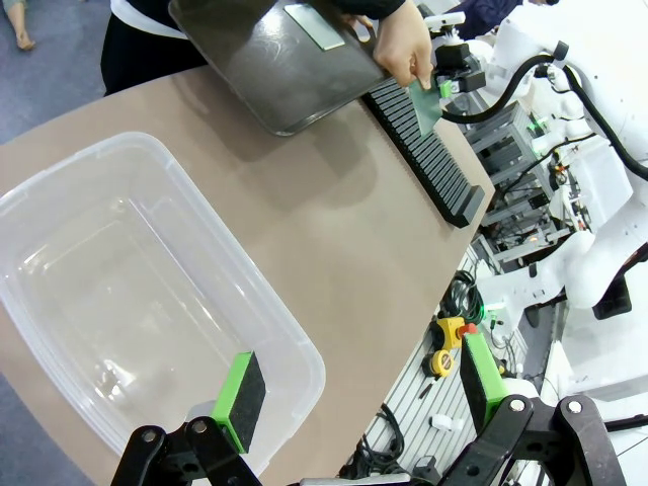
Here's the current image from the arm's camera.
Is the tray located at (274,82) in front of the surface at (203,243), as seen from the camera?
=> no
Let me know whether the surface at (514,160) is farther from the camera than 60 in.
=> yes
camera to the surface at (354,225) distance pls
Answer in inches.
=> approx. 24.5 in
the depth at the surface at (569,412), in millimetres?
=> approx. 85 mm
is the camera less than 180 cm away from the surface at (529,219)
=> no
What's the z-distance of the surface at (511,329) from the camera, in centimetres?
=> approx. 103.0 cm
